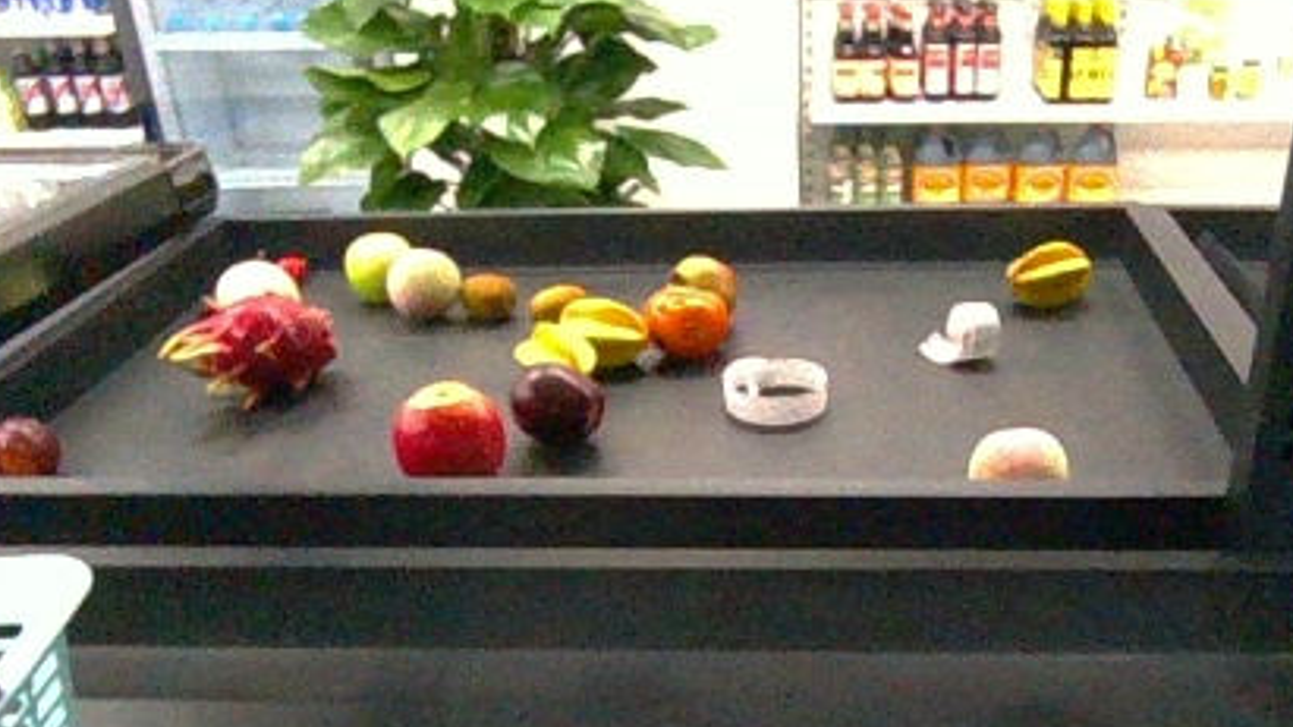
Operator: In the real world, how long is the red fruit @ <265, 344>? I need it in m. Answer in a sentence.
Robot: I'd guess 0.15 meters.
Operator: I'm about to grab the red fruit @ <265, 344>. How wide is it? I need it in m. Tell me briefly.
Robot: The red fruit @ <265, 344>: about 0.10 meters.
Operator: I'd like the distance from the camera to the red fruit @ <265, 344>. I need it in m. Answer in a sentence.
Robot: The depth is 1.26 meters.
